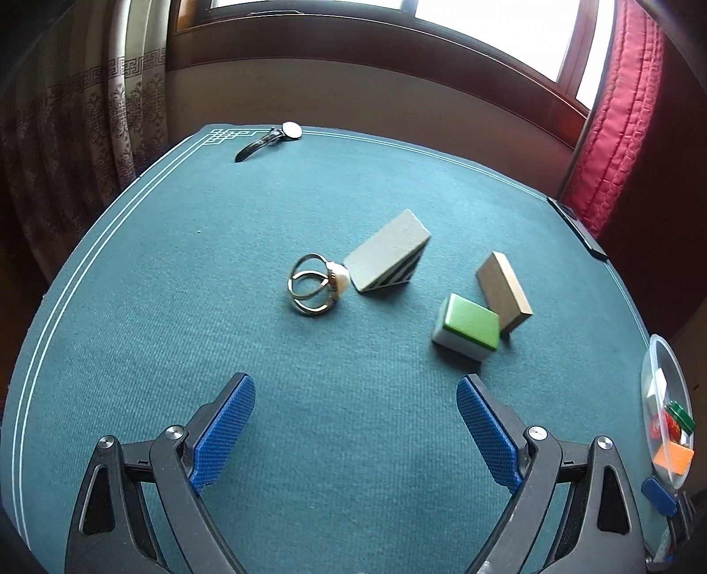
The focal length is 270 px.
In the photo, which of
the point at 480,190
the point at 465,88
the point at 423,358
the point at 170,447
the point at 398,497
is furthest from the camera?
the point at 465,88

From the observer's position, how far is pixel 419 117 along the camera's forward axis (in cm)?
48.8

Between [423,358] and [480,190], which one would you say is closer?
[423,358]

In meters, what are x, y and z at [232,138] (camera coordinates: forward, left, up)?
(0.321, 0.180, 0.236)

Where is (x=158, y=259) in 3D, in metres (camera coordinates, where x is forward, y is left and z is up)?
(0.166, 0.148, 0.030)

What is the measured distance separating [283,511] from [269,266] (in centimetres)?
15.0

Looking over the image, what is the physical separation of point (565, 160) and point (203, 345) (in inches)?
33.08

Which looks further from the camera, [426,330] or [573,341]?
[573,341]

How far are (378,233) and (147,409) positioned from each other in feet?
0.593

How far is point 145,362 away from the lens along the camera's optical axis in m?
0.120

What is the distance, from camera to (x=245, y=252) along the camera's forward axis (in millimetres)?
183

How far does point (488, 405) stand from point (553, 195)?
70.1 cm

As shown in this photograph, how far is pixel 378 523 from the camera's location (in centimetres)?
9.5

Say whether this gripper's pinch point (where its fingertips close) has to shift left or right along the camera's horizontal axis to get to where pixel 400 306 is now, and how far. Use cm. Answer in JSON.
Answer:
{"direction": "right", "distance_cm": 3.1}

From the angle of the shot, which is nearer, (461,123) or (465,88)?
(465,88)

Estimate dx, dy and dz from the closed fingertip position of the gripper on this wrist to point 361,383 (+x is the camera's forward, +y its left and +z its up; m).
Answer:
(0.010, -0.004, -0.011)

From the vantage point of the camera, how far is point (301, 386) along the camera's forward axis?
0.133 m

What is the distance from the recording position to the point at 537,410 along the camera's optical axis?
14.4cm

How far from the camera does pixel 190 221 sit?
196 mm

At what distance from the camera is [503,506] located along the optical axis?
4.05 inches

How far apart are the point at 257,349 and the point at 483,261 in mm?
201

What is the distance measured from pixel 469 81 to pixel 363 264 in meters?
0.561

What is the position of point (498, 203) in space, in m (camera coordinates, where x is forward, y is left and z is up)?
(0.323, -0.200, 0.132)

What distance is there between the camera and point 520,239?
274 mm

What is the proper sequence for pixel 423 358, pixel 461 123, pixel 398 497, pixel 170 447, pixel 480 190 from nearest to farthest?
1. pixel 170 447
2. pixel 398 497
3. pixel 423 358
4. pixel 480 190
5. pixel 461 123

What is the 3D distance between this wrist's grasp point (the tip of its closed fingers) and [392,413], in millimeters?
32

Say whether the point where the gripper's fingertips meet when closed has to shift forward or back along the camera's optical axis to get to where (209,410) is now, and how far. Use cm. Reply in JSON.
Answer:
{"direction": "back", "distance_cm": 4.9}
